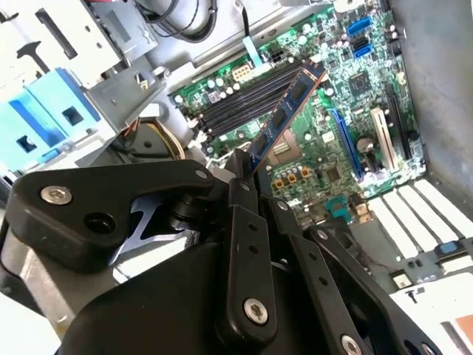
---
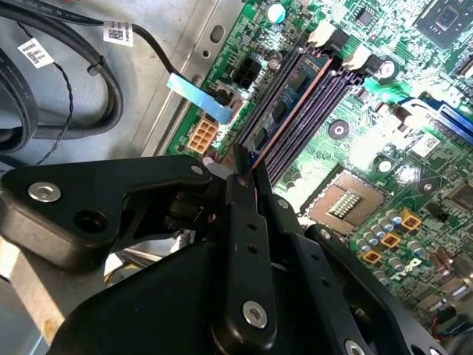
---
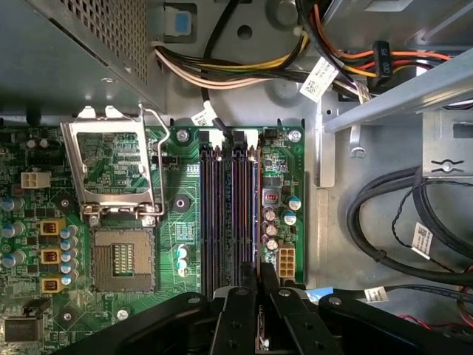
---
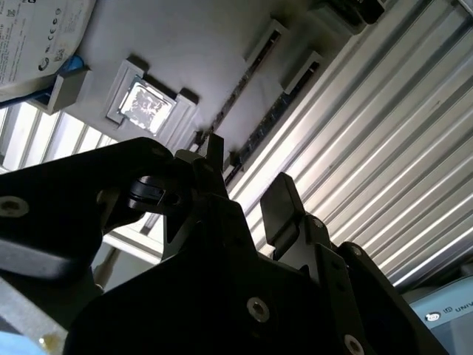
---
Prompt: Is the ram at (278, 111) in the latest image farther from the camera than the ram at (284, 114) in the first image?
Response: Yes.

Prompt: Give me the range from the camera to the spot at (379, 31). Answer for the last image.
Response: 22.6 centimeters.

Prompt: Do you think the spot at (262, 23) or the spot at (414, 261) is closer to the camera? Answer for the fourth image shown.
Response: The spot at (262, 23).

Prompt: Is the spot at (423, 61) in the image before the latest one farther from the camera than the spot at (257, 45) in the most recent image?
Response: No.

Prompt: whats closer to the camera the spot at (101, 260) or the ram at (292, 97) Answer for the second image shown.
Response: The spot at (101, 260).

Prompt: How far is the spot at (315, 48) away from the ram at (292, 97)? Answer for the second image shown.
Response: 2.6 centimeters.

